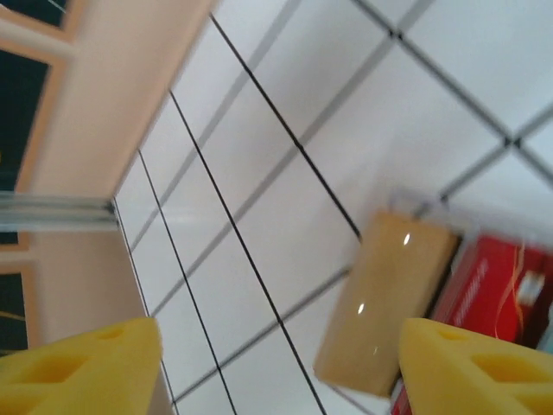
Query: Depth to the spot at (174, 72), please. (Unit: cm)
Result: Close to 40.4 centimeters.
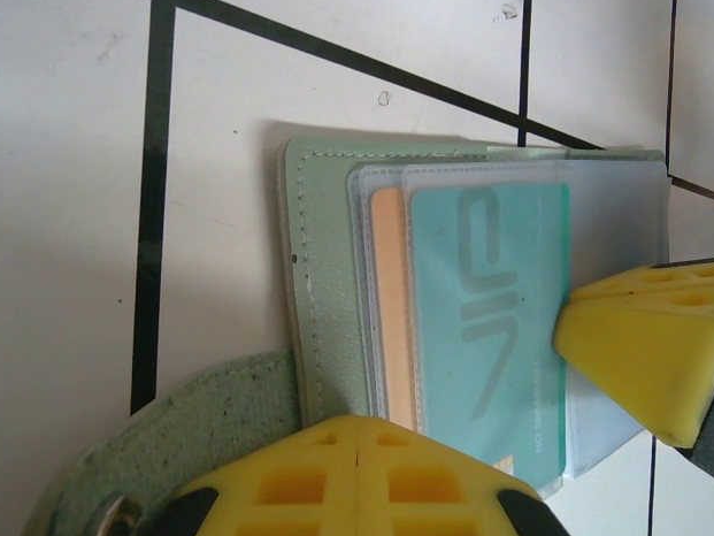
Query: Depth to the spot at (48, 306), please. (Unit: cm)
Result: Close to 6.7 centimeters.
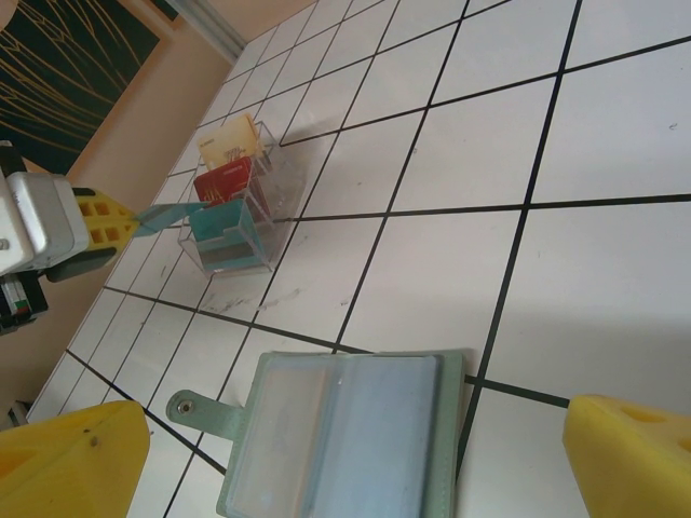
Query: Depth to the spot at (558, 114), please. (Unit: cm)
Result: Close to 25.0 centimeters.
